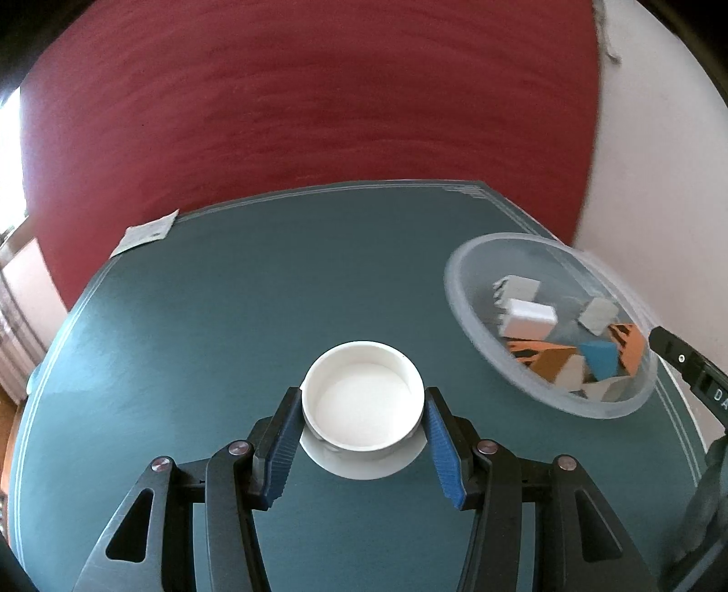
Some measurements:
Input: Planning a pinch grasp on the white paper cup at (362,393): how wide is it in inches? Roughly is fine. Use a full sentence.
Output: Width-wise, the white paper cup at (362,393) comes in at 2 in.
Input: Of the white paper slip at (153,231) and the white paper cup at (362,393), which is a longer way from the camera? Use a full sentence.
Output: Looking at the white paper slip at (153,231) and the white paper cup at (362,393), the one further back is the white paper slip.
